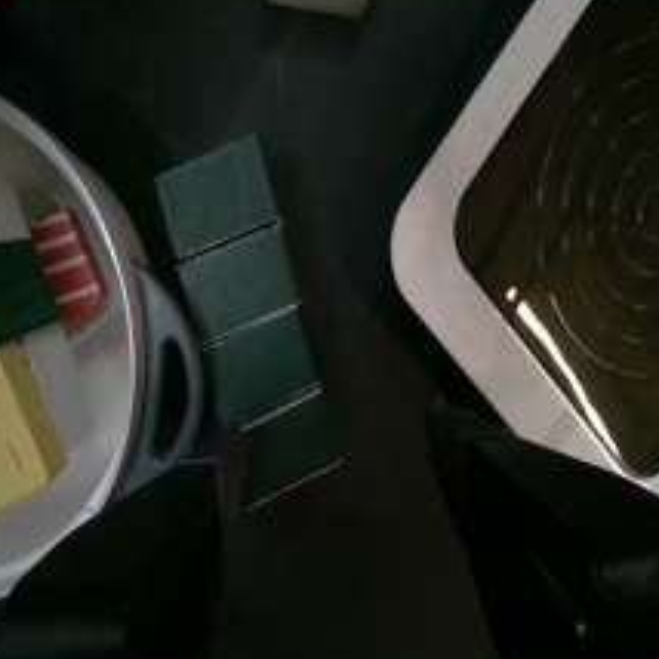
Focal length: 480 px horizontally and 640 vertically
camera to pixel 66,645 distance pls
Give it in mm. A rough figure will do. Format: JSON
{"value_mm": 67}
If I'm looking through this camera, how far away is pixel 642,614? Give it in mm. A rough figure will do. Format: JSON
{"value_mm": 70}
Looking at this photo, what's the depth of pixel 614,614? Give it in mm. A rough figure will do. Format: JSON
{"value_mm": 70}
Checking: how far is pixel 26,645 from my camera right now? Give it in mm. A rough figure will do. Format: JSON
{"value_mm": 67}
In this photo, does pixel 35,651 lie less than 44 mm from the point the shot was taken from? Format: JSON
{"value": false}
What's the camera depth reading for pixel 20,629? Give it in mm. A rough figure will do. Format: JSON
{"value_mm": 67}
